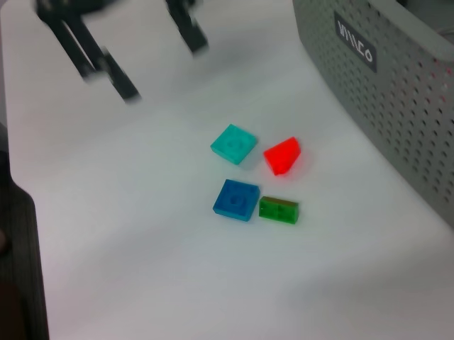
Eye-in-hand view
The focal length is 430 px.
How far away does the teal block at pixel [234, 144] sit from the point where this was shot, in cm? 40.4 cm
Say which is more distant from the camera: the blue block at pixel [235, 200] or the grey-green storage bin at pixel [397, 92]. the blue block
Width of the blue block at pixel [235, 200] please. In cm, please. 3.4 cm
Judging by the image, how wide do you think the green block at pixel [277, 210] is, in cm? 1.8 cm
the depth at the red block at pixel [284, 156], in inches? 14.8 in
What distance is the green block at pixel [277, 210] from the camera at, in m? 0.354 m
